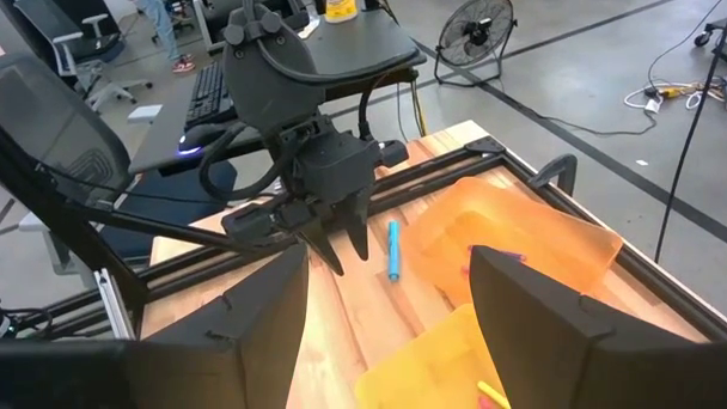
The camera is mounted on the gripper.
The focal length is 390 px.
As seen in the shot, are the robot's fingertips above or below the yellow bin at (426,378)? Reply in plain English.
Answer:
In the shot, the robot's fingertips are above the yellow bin at (426,378).
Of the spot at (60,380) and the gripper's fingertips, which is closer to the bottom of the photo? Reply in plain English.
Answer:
The spot at (60,380) is closer to the bottom edge than the gripper's fingertips.
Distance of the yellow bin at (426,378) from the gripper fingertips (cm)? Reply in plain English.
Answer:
Straight-line range from the fingertips to the yellow bin at (426,378): 44.6 centimetres.
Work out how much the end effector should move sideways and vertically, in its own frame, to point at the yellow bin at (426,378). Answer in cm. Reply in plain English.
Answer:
The in-plane displacement from the gripper axis to the yellow bin at (426,378) amounts to 7.9 centimetres to the right and 33.5 centimetres down.
